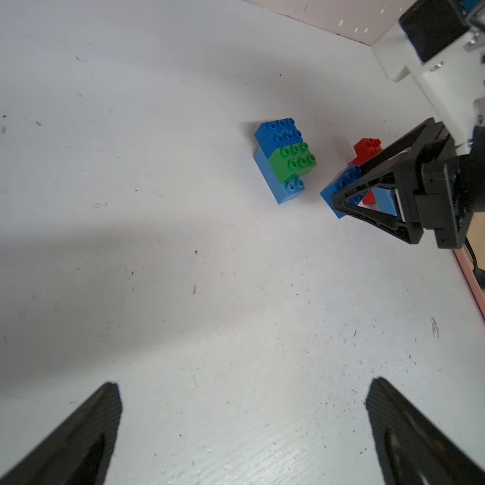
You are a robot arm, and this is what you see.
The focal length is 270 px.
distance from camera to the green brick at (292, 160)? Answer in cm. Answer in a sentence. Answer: Along the camera's viewing axis, the green brick at (292, 160) is 30 centimeters out.
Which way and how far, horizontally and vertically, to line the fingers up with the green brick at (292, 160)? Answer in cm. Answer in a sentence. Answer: To line the gripper up with the green brick at (292, 160), it should move 6 centimeters to the right and 2 centimeters up.
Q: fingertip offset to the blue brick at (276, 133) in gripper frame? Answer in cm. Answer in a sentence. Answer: The three-part move needed to put the fingertips on the blue brick at (276, 133) is 4 centimeters to the right, 5 centimeters up and 26 centimeters forward.
